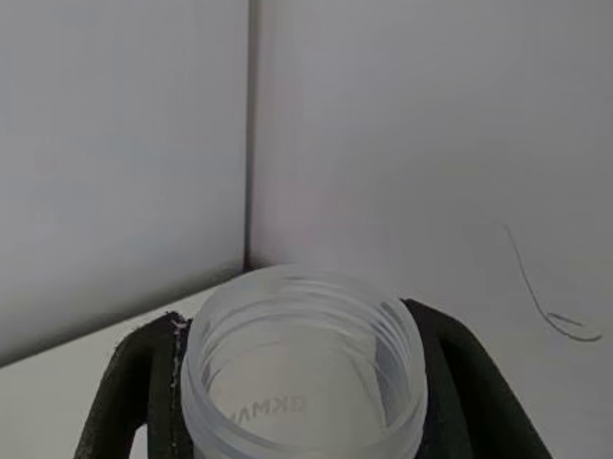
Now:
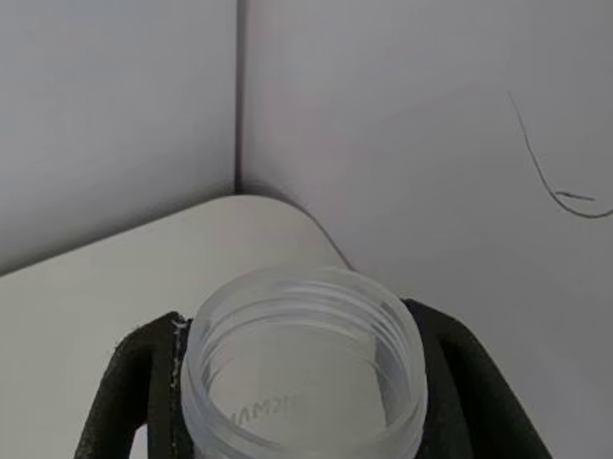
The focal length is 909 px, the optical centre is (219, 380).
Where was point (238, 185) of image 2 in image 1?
[247, 264]
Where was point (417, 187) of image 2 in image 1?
[417, 289]
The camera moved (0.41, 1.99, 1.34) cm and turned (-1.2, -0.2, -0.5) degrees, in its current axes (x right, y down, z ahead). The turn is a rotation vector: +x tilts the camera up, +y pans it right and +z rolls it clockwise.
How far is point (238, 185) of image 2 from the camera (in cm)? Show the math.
Match in image 1: (247, 264)
Lens distortion: small
With the camera's turn undone = (247, 264) rotated by (1.2, 0.2, 0.5) degrees = (251, 245)
Disparity in y = 245 - 185 = 60 px
Pixels from centre = 245 - 380 = -135 px
Depth = (focal length × move down - pixels from centre × move ahead) / disparity = (909 × 1.99 - (-135) × 1.34) / 60 = (1808.91 - (-180.9)) / 60 = 1989.81 / 60 = 33.2 cm
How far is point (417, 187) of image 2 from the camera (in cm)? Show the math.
Match in image 1: (417, 289)
Lens distortion: small
With the camera's turn undone = (417, 289) rotated by (1.2, 0.2, 0.5) degrees = (422, 271)
Disparity in y = 271 - 187 = 84 px
Pixels from centre = 271 - 380 = -109 px
Depth = (focal length × move down - pixels from centre × move ahead) / disparity = (909 × 1.99 - (-109) × 1.34) / 84 = (1808.91 - (-146.06)) / 84 = 1954.97 / 84 = 23.3 cm
